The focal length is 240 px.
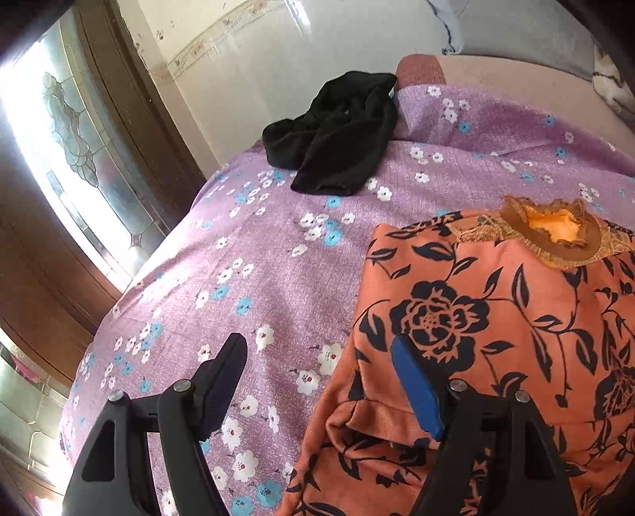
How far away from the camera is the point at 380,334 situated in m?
0.158

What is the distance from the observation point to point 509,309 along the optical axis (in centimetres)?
13.0

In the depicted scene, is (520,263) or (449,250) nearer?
(520,263)

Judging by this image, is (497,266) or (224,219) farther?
(224,219)

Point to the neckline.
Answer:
(556, 234)

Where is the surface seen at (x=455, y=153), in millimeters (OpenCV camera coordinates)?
(214, -186, 299)

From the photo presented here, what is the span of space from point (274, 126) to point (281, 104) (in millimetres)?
432

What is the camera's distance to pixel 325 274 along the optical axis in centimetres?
24.3

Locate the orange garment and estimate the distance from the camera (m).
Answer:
(495,357), 0.120 m

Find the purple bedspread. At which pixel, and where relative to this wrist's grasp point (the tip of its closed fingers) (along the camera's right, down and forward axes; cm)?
(246, 278), offset (-8.2, -2.9, 15.0)

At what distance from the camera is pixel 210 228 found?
16.30 inches

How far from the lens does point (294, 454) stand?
0.126 meters

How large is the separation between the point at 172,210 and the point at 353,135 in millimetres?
786

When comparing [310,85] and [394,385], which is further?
[310,85]

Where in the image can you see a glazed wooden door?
(79, 158)

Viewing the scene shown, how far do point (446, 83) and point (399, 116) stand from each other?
0.391 feet

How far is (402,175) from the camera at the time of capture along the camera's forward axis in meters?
0.325

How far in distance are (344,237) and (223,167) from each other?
53.2 cm

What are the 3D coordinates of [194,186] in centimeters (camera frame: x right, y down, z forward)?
(-51.8, -36.9, 89.5)

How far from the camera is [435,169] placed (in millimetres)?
302

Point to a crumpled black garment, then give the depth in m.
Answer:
[337,139], 0.353 m

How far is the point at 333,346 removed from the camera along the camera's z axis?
0.602 feet
